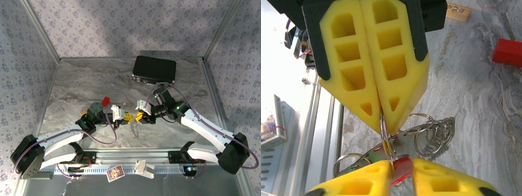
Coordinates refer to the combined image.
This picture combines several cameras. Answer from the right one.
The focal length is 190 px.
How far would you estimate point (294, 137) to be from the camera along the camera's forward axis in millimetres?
313

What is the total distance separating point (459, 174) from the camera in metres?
0.07

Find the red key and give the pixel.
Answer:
(403, 170)

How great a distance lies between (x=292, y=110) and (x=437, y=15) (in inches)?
12.14

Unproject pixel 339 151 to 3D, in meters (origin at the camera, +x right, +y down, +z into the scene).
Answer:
(-0.081, 0.083, 0.293)

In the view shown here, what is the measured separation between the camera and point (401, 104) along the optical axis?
8.3 cm

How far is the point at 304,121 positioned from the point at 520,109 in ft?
1.16

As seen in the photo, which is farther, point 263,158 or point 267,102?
point 267,102

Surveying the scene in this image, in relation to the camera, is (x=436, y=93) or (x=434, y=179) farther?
(x=436, y=93)

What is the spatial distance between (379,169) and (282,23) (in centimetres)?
50.9

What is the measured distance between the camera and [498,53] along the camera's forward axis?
311mm

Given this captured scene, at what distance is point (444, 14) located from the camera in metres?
0.13

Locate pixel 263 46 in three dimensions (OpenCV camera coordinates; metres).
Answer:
(-0.290, -0.118, 0.433)

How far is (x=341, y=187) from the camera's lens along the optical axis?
0.223 feet

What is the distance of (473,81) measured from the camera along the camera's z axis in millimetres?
316

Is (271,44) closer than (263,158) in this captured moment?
No

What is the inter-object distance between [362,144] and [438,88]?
0.513ft

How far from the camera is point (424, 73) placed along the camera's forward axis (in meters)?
0.08

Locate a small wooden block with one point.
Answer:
(457, 11)

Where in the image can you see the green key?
(371,154)
